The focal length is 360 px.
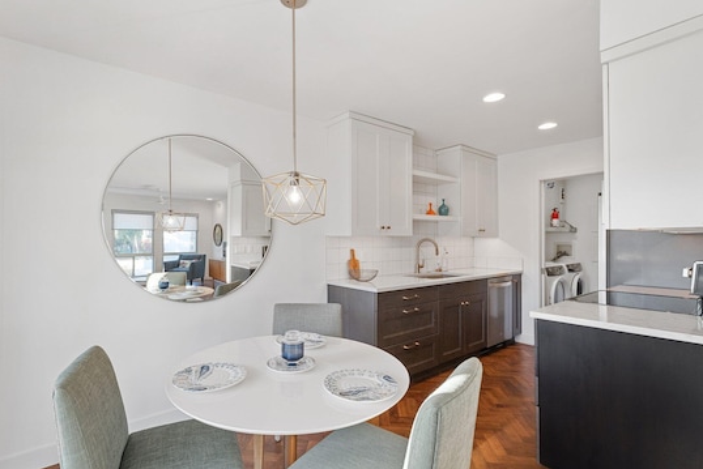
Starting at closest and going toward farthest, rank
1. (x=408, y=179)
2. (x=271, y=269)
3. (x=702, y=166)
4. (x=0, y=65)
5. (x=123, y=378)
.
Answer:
(x=702, y=166) → (x=0, y=65) → (x=123, y=378) → (x=271, y=269) → (x=408, y=179)

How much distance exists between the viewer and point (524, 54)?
2.20 m

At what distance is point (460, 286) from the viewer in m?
3.66

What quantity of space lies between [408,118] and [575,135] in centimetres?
188

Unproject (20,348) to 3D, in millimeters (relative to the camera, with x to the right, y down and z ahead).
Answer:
(-1804, 620, 1843)

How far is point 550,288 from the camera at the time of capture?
452 cm

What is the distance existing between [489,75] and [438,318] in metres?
2.05

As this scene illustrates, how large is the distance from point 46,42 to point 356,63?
1713 mm

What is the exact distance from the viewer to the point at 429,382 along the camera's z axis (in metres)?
3.30

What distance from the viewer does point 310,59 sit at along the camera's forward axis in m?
2.18

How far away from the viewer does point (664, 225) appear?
5.12ft

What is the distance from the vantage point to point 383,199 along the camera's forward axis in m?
3.38

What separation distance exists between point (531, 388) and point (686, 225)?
6.96 ft

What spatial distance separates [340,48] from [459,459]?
2.01 meters

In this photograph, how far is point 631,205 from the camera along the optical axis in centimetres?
163

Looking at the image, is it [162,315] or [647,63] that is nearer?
[647,63]

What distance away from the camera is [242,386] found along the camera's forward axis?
1.35 metres

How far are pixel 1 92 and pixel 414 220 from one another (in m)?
3.47

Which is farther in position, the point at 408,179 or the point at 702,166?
the point at 408,179

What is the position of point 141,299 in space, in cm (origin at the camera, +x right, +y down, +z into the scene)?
(-137, 43, 226)

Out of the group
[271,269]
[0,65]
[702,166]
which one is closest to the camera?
[702,166]

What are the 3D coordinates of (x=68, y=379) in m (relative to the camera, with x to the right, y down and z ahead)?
(-0.85, 0.43, 1.02)
